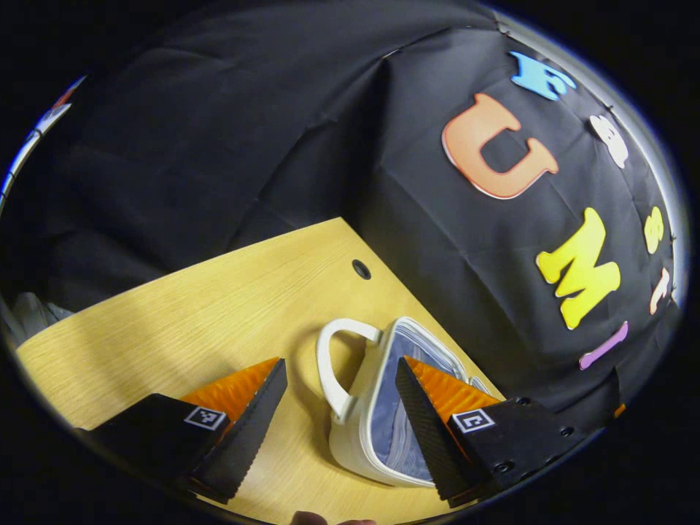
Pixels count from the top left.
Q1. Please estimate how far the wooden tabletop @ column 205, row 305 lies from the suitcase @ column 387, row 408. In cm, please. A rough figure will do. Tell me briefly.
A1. Looks like 21 cm.

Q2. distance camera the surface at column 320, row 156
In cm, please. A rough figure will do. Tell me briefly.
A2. Roughly 50 cm from the viewpoint.

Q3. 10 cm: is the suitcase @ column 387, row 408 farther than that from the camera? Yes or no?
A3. Yes.

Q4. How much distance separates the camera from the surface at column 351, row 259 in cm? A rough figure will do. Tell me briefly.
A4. Maybe 45 cm.

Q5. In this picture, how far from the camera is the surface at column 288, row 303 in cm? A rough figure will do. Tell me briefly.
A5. It's about 26 cm away.

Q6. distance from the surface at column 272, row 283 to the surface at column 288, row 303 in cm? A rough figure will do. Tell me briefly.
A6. Best guess: 3 cm.

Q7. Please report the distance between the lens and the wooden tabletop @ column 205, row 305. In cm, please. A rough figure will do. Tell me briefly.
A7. About 18 cm.

